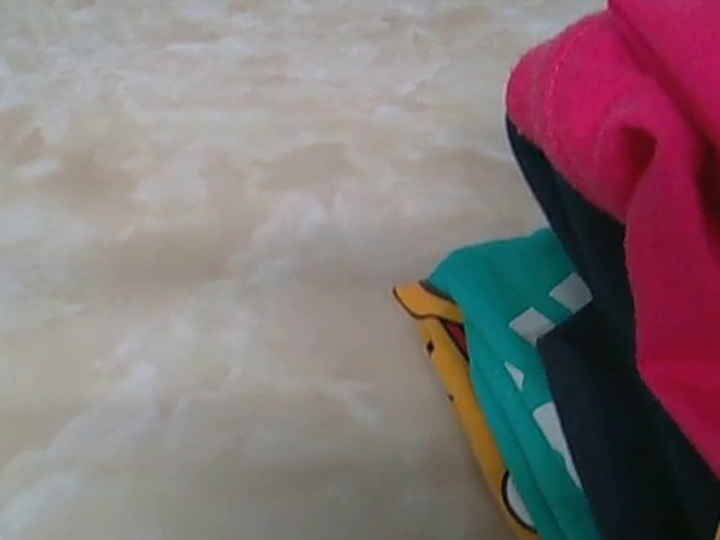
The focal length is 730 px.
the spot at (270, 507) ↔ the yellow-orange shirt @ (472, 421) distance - 5.6 cm
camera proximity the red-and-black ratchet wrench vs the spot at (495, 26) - Red-and-black ratchet wrench not found
